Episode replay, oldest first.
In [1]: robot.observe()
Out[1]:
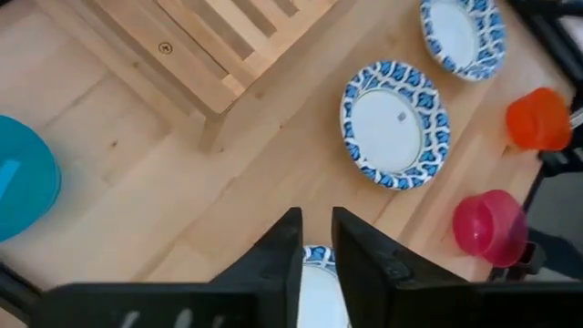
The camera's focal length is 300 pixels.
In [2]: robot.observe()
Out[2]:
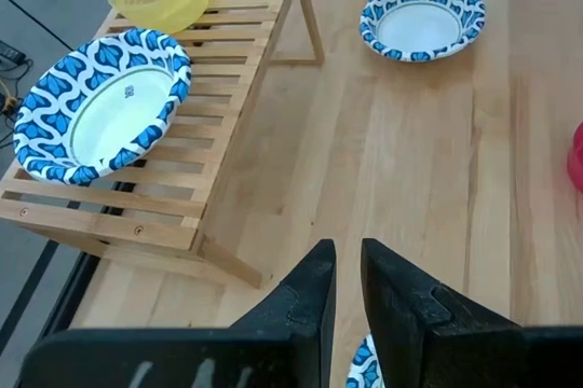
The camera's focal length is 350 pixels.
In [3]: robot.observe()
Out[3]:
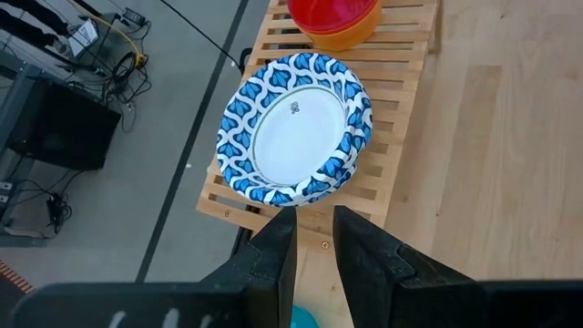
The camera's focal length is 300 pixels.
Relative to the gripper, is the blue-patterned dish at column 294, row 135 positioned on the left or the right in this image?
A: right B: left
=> B
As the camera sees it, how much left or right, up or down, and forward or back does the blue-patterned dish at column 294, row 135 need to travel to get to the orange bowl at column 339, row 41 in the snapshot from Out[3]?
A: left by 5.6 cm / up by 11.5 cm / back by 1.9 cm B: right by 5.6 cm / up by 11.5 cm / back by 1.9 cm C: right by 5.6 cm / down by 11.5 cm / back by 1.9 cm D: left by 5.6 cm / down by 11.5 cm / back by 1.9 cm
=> B
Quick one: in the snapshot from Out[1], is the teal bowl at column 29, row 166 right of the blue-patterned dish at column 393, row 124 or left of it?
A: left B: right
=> A
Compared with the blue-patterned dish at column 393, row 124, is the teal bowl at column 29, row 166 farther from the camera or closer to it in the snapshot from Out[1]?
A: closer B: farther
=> A
